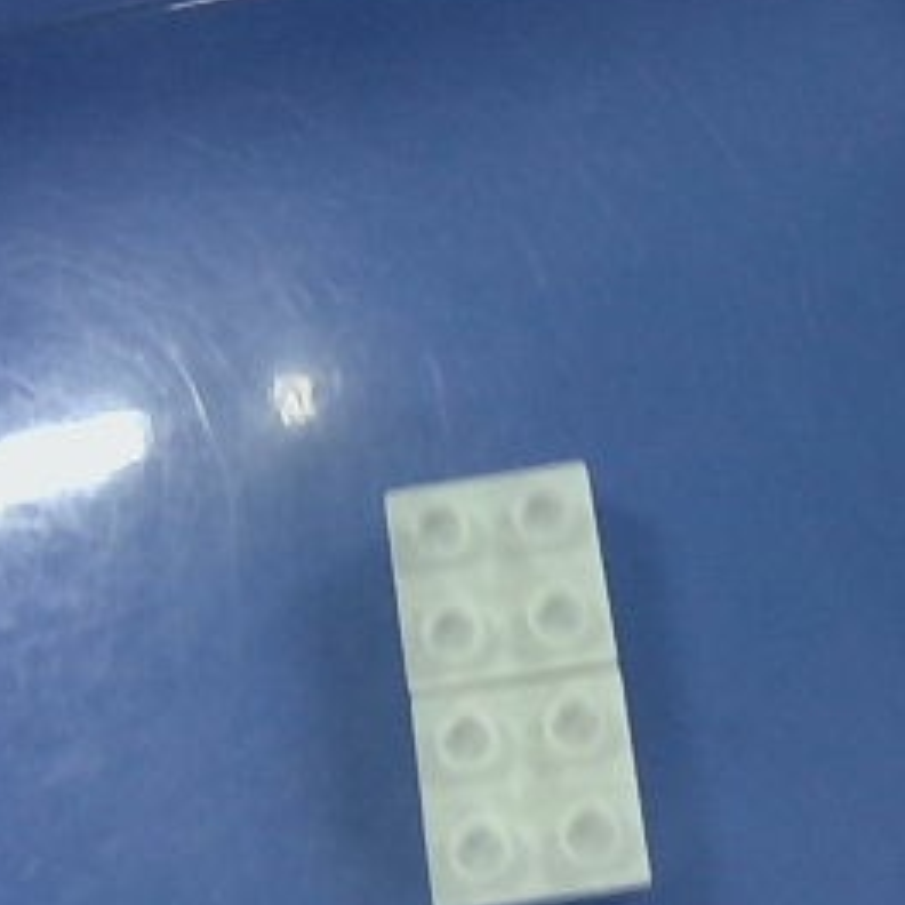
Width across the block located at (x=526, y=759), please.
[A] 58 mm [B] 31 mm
[B]
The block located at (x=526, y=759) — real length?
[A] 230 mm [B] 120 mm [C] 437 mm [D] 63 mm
[D]
